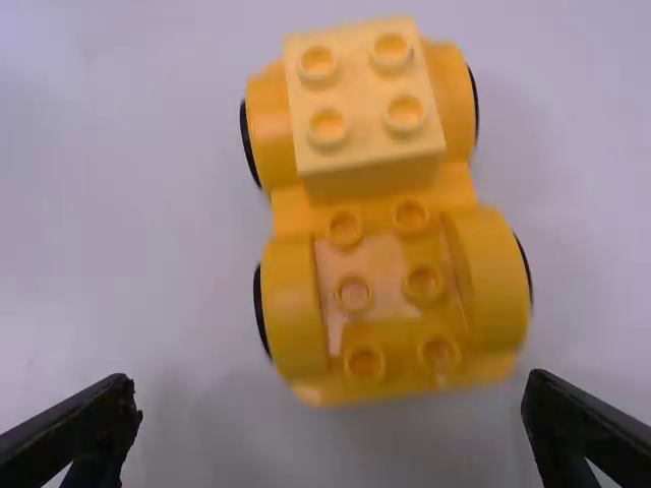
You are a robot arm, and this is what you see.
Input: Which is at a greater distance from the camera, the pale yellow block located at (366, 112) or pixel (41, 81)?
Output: Pixel (41, 81)
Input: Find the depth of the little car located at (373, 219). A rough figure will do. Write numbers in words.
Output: Ninety-seven millimetres
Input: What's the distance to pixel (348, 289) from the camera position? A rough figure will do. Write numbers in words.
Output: Ninety-two millimetres
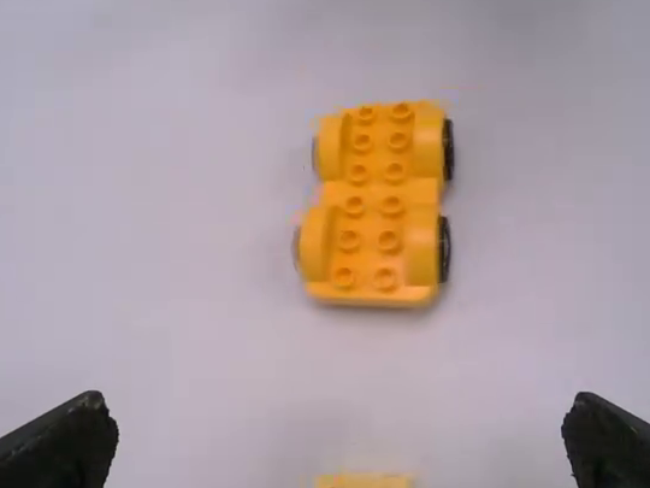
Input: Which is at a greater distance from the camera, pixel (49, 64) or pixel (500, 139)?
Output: Pixel (49, 64)
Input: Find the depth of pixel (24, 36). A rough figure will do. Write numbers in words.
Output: Three hundred seventy-nine millimetres
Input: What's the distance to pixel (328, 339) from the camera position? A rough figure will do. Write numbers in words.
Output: Two hundred millimetres
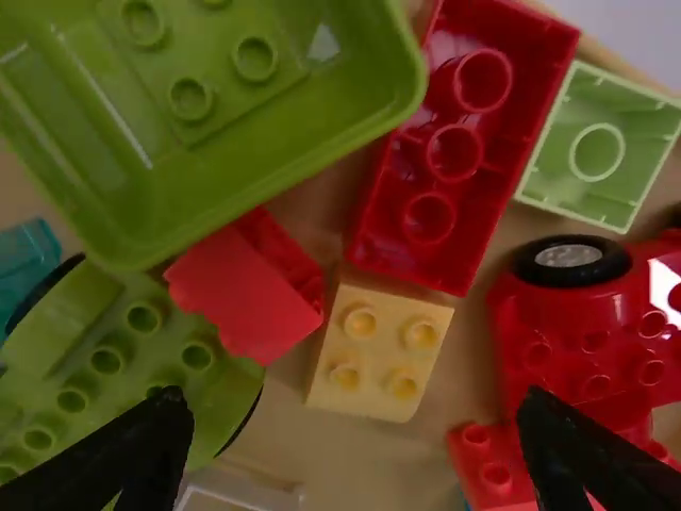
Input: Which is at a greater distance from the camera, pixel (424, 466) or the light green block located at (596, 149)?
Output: Pixel (424, 466)
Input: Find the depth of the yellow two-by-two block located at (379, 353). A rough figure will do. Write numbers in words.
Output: One hundred eighteen millimetres
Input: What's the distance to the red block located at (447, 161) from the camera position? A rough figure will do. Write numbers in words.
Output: Ninety-eight millimetres
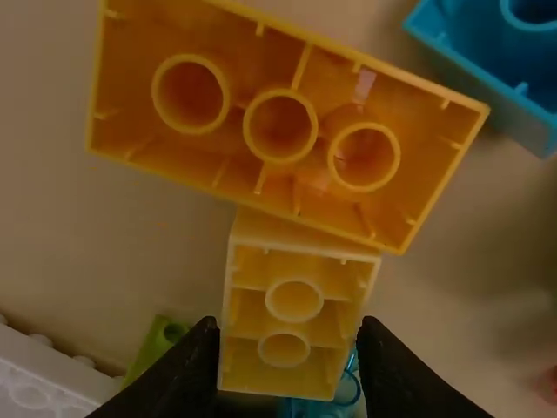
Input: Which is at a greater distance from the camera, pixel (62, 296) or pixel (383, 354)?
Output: Pixel (62, 296)
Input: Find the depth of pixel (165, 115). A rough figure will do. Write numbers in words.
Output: Sixty millimetres
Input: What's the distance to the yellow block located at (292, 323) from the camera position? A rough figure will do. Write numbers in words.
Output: Eighty-two millimetres
